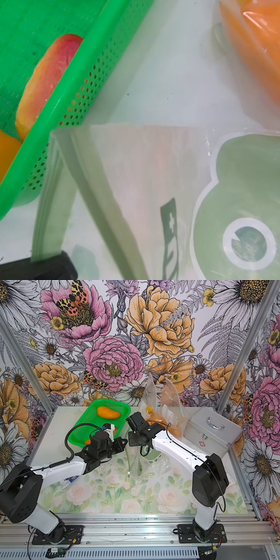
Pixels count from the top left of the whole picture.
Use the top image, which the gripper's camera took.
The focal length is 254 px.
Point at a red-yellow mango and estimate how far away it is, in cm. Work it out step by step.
Position in the image: (47, 78)
Edge pixels: (16, 126), (72, 33)
Span in pixels = √((72 - 16)² + (126 - 33)²) = 109 px
Real span ≈ 10.3 cm
Depth = focal length · real span / span in pixels = 254 · 10.3 / 109 = 24.0 cm
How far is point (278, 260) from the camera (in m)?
0.227
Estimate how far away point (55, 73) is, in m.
0.245
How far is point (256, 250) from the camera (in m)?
0.230
